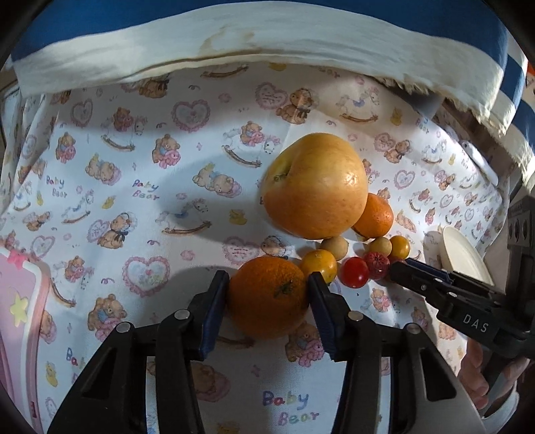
Query: Determine the physical width of the mandarin orange at pixel 268,297. Use inches. Format: JSON
Result: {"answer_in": 1.6}
Query: Depth to the mandarin orange at pixel 268,297, please. Use inches. Format: JSON
Result: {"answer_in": 3.8}
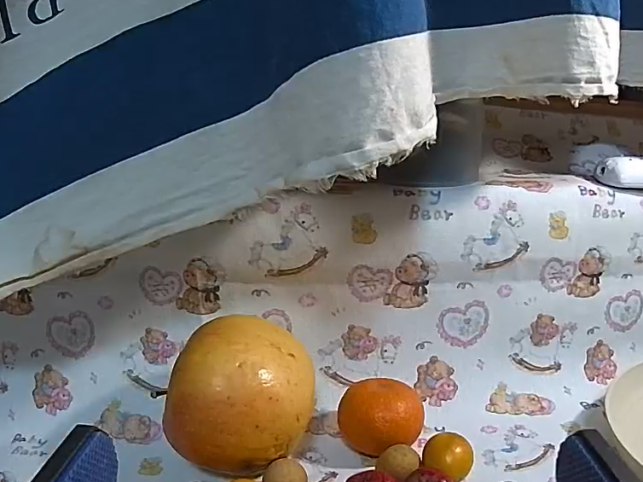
Query: Determine the physical width of the grapefruit at pixel 240,405. Use inches. Format: JSON
Result: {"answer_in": 2.9}
Query: Depth to the grapefruit at pixel 240,405, please. Use inches. Format: JSON
Result: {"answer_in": 9.4}
